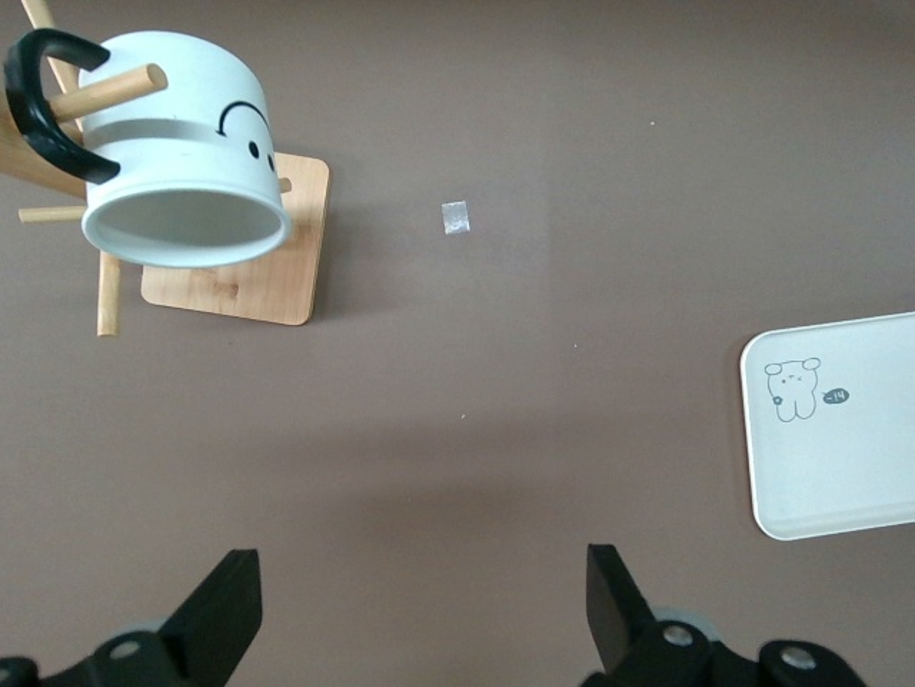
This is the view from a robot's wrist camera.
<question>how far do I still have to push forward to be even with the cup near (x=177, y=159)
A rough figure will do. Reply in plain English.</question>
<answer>0.09 metres forward.</answer>
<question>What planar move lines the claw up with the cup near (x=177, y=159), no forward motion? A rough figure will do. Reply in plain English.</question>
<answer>Go 0.12 metres left and 0.14 metres up.</answer>
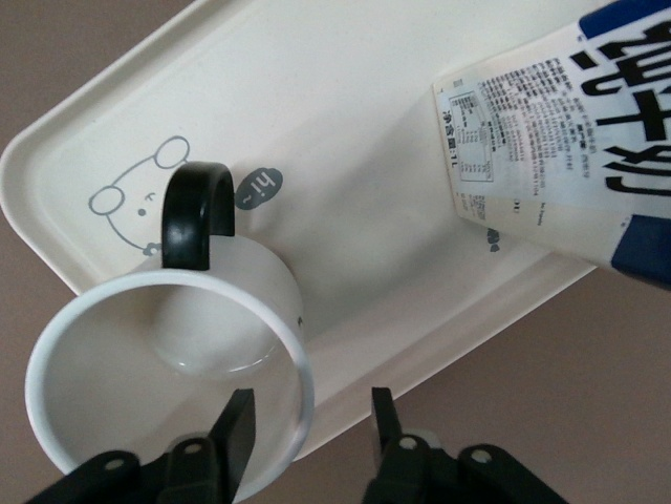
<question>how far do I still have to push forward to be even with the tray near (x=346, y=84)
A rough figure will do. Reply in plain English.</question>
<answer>0.05 metres forward.</answer>
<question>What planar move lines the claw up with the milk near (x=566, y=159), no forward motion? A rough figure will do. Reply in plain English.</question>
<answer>Go 0.08 metres right and 0.10 metres up.</answer>
